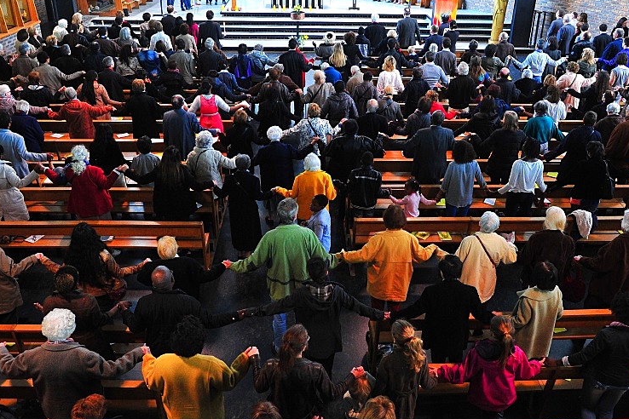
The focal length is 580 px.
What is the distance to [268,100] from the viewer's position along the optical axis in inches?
326

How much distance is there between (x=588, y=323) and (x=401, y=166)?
3364 millimetres

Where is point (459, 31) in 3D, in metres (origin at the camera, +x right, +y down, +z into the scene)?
(4.49, -5.52, 17.62)

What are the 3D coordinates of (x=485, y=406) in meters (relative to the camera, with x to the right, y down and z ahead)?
(1.17, 1.35, 3.99)

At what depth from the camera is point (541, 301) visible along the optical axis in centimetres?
422

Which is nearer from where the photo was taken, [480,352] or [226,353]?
[480,352]

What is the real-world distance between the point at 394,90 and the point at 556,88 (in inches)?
101

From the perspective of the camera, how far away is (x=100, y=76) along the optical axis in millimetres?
9341

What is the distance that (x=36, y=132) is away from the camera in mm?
7405

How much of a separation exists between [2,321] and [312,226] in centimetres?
294

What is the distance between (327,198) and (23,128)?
4190 mm

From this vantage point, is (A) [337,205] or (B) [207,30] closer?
(A) [337,205]

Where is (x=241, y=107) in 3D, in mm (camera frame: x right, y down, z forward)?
(-1047, -1465, 8237)

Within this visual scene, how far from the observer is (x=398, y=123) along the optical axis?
832cm

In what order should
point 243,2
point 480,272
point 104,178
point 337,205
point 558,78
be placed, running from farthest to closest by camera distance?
1. point 243,2
2. point 558,78
3. point 337,205
4. point 104,178
5. point 480,272

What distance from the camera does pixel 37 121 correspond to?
8.21m

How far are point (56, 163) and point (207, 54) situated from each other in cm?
346

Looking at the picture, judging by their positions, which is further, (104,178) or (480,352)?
(104,178)

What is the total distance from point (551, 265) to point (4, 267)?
14.2 ft

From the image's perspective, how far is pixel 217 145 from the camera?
809 cm

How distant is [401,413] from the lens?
148 inches

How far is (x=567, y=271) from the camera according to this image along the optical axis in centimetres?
513

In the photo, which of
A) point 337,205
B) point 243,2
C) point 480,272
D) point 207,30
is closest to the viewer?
point 480,272
